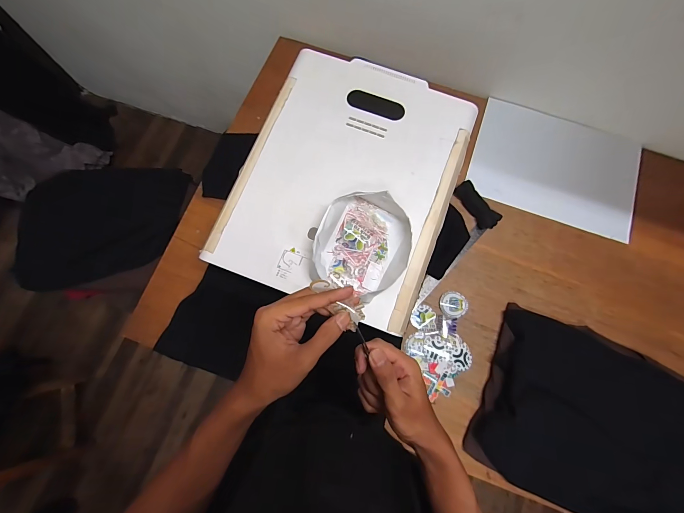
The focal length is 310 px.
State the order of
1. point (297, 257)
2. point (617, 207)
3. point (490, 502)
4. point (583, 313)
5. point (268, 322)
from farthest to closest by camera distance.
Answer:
point (490, 502) → point (617, 207) → point (583, 313) → point (297, 257) → point (268, 322)

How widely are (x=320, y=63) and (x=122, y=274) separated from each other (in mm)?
888

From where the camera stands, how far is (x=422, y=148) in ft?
2.05

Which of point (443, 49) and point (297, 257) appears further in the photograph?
point (443, 49)

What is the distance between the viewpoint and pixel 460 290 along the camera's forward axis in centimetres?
73.0

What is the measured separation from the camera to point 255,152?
2.062 ft

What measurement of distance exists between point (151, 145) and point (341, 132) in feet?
4.95

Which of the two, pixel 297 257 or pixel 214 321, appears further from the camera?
pixel 214 321

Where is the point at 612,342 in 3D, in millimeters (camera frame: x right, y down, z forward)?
(601, 192, 696)

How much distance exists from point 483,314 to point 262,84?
0.84 m

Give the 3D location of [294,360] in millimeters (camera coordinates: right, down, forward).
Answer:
(-46, 101, 303)

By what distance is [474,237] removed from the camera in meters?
0.76

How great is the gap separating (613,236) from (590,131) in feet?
0.97

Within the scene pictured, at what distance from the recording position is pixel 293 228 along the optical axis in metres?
0.59

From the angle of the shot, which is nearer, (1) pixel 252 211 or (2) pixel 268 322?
(2) pixel 268 322

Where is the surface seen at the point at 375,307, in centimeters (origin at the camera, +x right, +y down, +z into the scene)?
(6.0, 9.1, 56.0)

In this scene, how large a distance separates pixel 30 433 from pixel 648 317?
2029 mm

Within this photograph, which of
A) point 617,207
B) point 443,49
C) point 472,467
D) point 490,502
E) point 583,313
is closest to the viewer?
point 472,467

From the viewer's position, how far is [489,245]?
75.9cm

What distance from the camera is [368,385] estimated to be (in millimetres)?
360

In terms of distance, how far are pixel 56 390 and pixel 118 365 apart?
0.23m

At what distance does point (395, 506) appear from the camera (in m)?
0.37

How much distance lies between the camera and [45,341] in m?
1.47
